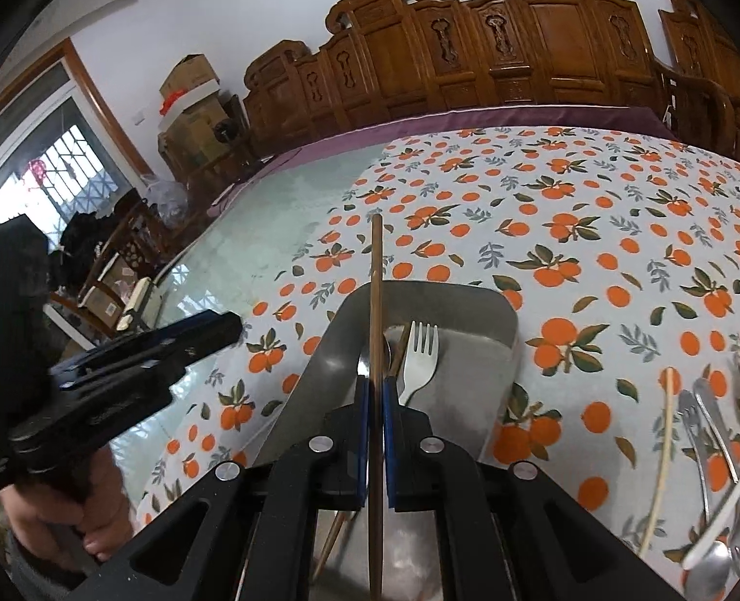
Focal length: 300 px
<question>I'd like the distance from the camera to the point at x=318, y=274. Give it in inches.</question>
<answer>13.9 in</answer>
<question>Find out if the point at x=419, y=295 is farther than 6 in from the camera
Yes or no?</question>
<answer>yes</answer>
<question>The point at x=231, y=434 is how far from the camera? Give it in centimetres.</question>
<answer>24.6 cm</answer>
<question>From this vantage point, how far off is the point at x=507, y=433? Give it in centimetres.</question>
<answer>16.0 cm</answer>
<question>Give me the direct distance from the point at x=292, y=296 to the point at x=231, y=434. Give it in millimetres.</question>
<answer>172 mm</answer>
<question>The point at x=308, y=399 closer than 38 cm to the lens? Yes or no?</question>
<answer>yes</answer>
